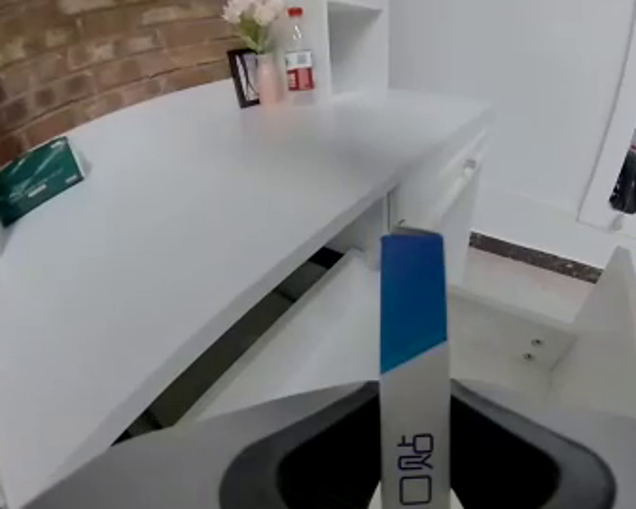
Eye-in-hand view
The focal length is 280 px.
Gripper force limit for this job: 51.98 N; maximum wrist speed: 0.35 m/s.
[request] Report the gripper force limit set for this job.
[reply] The gripper force limit is 51.98 N.
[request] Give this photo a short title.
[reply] Gripper holding a box over an open drawer
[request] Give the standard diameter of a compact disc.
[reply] 12 centimetres
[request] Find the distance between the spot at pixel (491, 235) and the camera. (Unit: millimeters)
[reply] Seen from the camera, the spot at pixel (491, 235) lies at a depth of 1170 mm.
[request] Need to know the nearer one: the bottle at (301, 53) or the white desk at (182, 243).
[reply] Weighing the bottle at (301, 53) against the white desk at (182, 243) for camera distance, the nearer is the white desk.
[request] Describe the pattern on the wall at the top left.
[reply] It has rows of brownish bricks with visible joints between them.
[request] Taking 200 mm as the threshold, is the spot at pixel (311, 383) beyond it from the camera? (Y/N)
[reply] Y
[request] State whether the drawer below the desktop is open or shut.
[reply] Open
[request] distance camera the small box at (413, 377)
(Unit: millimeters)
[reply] Looking through the camera, the small box at (413, 377) is about 87 mm away.
